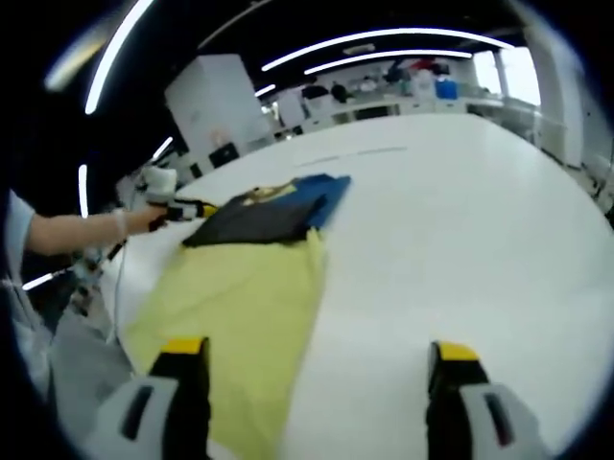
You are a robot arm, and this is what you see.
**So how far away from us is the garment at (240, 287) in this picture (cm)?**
21.6

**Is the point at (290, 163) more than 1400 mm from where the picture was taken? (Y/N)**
N

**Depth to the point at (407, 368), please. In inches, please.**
4.1

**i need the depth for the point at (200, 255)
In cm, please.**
31.7

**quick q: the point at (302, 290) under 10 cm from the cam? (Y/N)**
N

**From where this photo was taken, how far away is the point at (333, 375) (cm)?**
11.9

